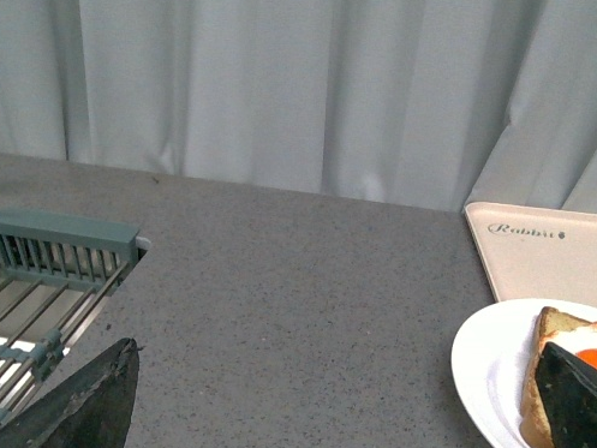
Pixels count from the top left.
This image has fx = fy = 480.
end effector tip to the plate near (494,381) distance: 33.6 cm
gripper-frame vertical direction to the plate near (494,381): down
